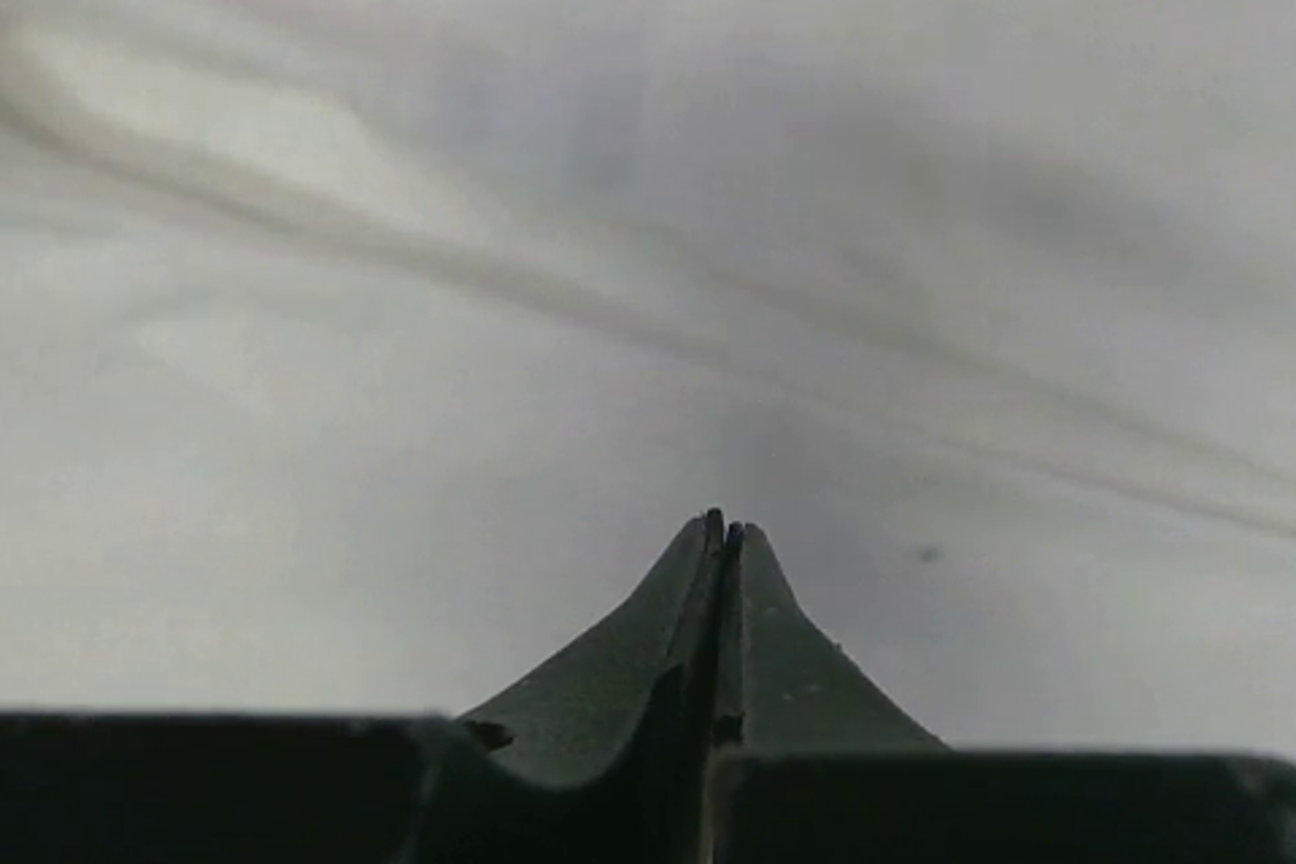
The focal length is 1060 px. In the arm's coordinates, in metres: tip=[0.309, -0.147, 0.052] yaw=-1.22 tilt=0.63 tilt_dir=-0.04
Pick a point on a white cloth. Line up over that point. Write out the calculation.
White cloth: at (1062, 182)
Where the gripper would land: (674, 450)
Offset right in the picture ≈ 0.070 m
Offset up in the picture ≈ 0.046 m
Picture right, in the arm's axes = (cos(yaw), sin(yaw)) = (cos(-1.22), sin(-1.22)) = (0.344, -0.939)
Picture up, in the arm's axes = (-sin(yaw), cos(yaw)) = (0.939, 0.344)
Move = offset right × picture right + offset up × picture up = 0.070 × (0.344, -0.939) + 0.046 × (0.939, 0.344) = (0.067, -0.050) m
New position = tip + move = (0.309, -0.147) + (0.067, -0.050) = (0.376, -0.197) m
Distance to move = √(0.067² + (-0.050)²) = 0.084 m
Already lined up (within 0.02 m)? 0.084 ≥ 0.02, so no
